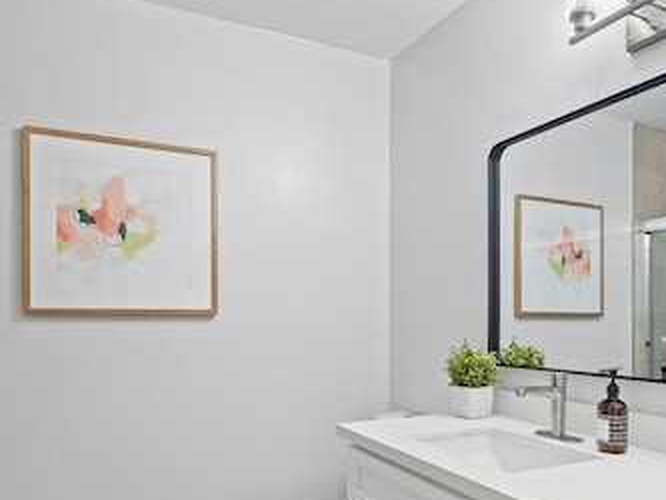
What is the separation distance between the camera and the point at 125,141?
2394 millimetres

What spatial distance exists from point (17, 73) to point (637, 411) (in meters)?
2.23

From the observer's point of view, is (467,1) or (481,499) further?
(467,1)

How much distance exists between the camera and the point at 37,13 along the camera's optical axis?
7.70ft

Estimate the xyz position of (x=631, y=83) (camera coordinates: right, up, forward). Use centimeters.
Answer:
(79, 44, 163)

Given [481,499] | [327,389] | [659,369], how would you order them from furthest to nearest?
[327,389] → [659,369] → [481,499]

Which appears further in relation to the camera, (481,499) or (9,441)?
(9,441)

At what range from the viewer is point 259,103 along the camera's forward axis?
8.62 feet

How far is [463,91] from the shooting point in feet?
7.70

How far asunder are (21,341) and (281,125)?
1256 millimetres

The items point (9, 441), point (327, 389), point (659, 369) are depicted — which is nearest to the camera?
point (659, 369)

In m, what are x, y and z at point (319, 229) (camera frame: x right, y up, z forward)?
(-0.05, 0.08, 2.67)

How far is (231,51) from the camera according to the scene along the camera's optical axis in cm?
260

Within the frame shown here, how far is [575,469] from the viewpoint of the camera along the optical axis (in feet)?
4.09

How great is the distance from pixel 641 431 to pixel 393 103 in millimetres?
1836

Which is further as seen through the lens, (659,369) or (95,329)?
(95,329)

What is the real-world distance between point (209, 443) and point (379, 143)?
4.79 feet

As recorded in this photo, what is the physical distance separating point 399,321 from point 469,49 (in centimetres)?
111

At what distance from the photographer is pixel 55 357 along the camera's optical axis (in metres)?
2.25

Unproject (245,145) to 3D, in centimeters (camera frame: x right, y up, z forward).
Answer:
(-34, 41, 258)

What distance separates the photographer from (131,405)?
2.32 metres

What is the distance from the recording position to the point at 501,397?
201 centimetres

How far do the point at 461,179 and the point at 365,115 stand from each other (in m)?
0.67
